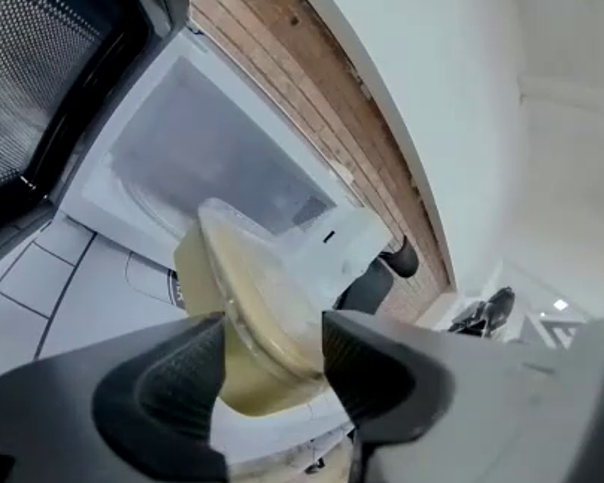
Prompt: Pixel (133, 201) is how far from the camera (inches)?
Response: Looks like 8.9 inches.

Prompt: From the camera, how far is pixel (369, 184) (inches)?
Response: 40.1 inches or so.

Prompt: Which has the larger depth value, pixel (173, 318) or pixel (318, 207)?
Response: Pixel (318, 207) is deeper.

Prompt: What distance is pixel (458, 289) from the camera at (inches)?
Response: Roughly 101.3 inches from the viewpoint.

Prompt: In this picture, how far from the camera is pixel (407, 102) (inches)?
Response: The camera is 27.9 inches from pixel (407, 102).

